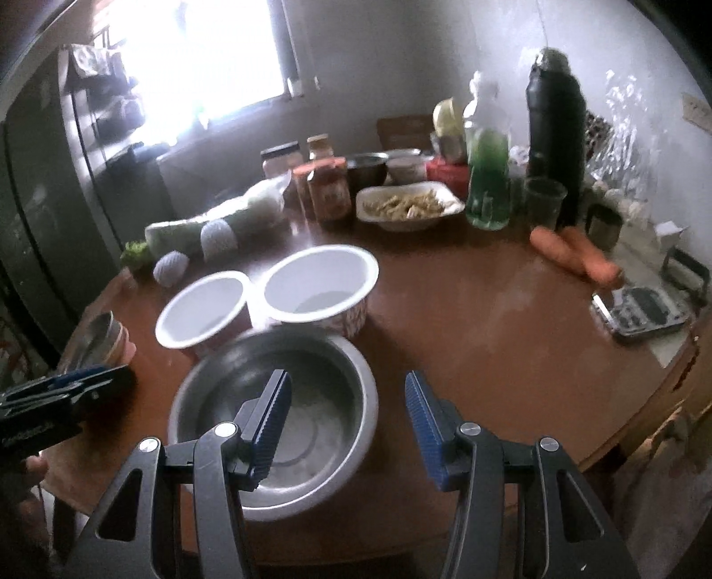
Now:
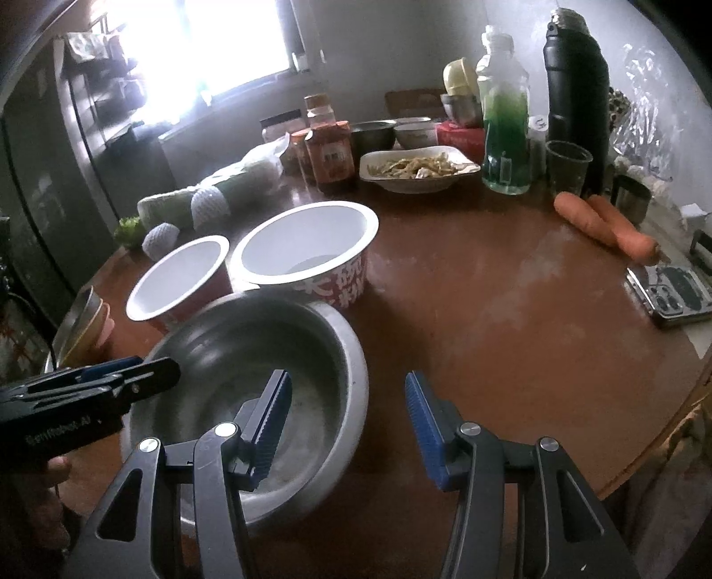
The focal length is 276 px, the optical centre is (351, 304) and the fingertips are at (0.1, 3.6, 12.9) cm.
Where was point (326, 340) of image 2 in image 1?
[341, 364]
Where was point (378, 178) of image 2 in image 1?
[373, 218]
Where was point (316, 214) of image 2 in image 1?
[324, 257]
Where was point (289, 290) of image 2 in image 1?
[308, 326]
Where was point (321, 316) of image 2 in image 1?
[336, 345]
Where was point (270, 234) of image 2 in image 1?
[286, 275]
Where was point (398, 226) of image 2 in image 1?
[391, 262]
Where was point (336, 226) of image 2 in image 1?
[343, 269]
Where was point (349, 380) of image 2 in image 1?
[363, 393]
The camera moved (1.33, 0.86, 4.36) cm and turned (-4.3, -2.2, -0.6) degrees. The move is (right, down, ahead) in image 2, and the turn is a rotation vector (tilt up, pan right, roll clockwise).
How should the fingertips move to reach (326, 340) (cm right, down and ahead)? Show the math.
In image 1: (341, 364)
Lens distortion: small
Corrected for the turn = (341, 364) rotated by (4.3, 2.2, 0.6) degrees = (351, 343)
Parallax in x = 351 - 326 = 25 px
Pixels from centre = 351 - 351 = 0 px
Depth = (focal length * move right - pixels from centre * move ahead) / parallax = (276 * 1.33 - 0 * 4.36) / 25 = (367.08 - 0) / 25 = 367.08 / 25 = 14.7 cm
Right of the camera = (x - centre x) * depth / focal length = (326 - 351) * 14.7 / 276 = -1.3 cm
Down from the camera = (y - centre y) * depth / focal length = (340 - 304) * 14.7 / 276 = 1.9 cm
From the fingertips = (right, down, depth) - fingertips = (-1.3, 1.9, 14.7) - (0.1, 3.6, 12.9) = (-1.4, -1.7, 1.8) cm
Would closing now pinch that exact spot? no
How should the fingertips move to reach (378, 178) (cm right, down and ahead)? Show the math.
In image 1: (373, 218)
Lens distortion: too large to triangulate
Estimated depth: about 30.8 cm
Right of the camera: about 3.2 cm
Down from the camera: about -15.3 cm
From the fingertips = (right, down, depth) - fingertips = (3.2, -15.3, 30.8) - (0.1, 3.6, 12.9) = (3.1, -18.9, 17.9) cm
Would closing now pinch that exact spot? no
